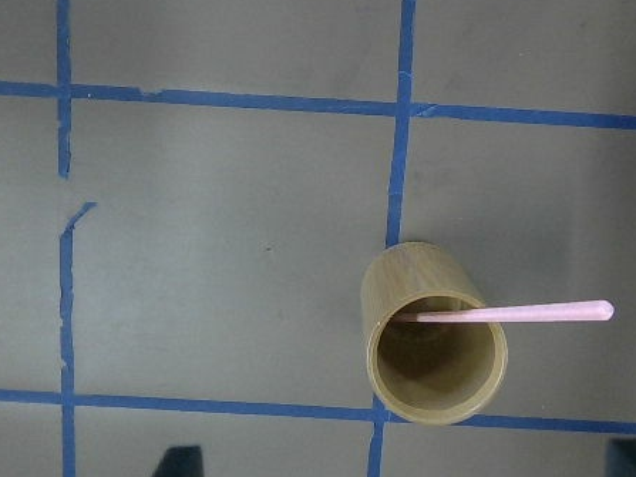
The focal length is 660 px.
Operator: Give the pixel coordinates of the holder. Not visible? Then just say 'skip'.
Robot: <434, 353>
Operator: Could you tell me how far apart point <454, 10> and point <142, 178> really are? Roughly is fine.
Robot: roughly 26 cm
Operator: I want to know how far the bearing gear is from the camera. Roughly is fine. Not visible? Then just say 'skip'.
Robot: skip
